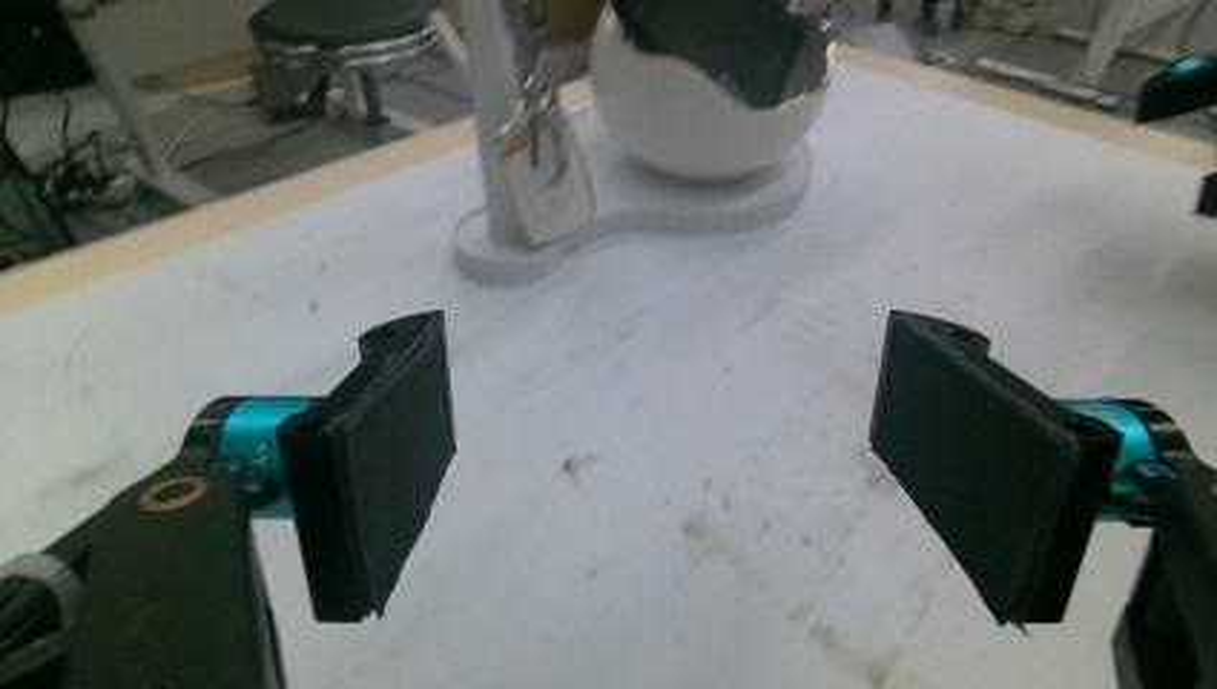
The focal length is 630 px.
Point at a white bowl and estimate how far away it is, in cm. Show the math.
Location: (687, 127)
Edges: (592, 85), (817, 115)
Span in the image = sqrt((817 - 592)^2 + (115 - 85)^2) = 227 px
True span: about 12.3 cm
Depth = focal length * true span / span in the image = 630 * 12.3 / 227 = 34.1 cm
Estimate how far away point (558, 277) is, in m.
0.32
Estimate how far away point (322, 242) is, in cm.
33.7
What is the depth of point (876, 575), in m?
0.21
